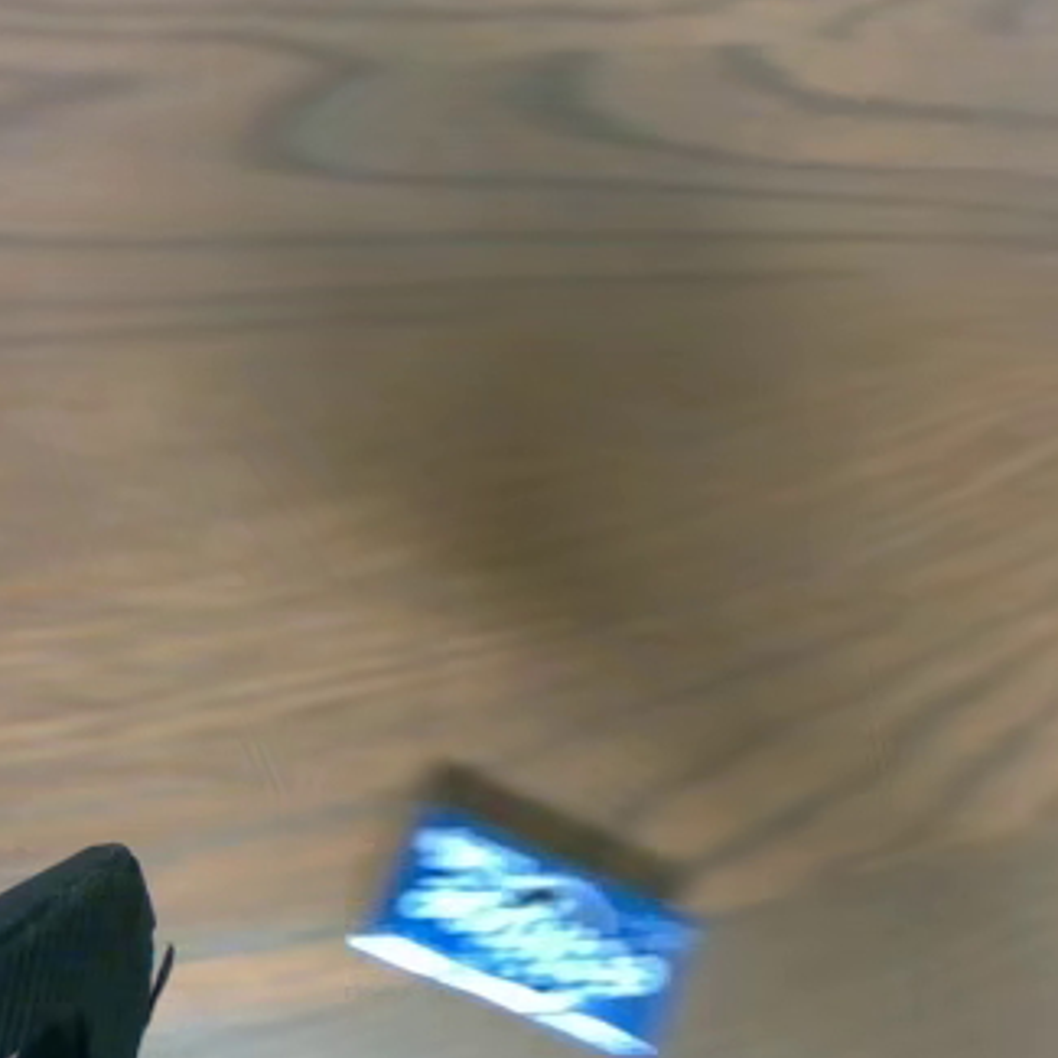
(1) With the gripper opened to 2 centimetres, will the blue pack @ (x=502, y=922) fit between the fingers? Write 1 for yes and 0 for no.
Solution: 0
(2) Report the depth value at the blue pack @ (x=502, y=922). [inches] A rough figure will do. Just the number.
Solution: 10
